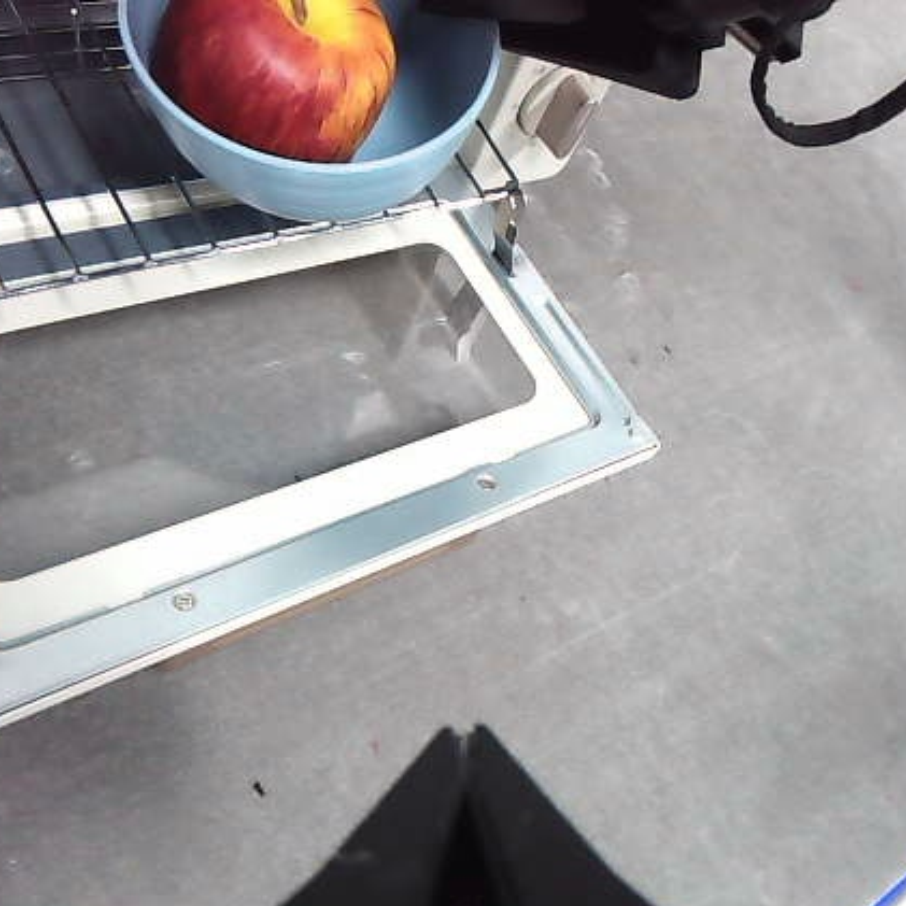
If only the apple @ (289,76) can be moved, which way, left or right, should it go in the camera image to line up with the gripper? right
Which side of the apple @ (289,76) is its near side to the gripper, left or right, as the camera sees it? right
